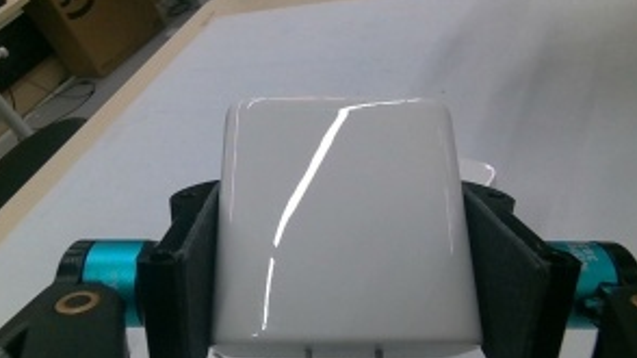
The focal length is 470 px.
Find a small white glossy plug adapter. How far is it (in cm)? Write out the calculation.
Pixel: (343, 280)
Opposite edges: (217, 271), (471, 271)
Size in the image = 471 - 217 = 254 px
Actual size ≈ 4.7 cm
Distance from the camera = focal length * actual size / size in the image = 470 * 4.7 / 254 = 8.7 cm
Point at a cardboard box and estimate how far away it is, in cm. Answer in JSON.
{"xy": [92, 11], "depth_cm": 230.5}
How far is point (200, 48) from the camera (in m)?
0.55
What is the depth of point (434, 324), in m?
0.08
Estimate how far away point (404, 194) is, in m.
0.09
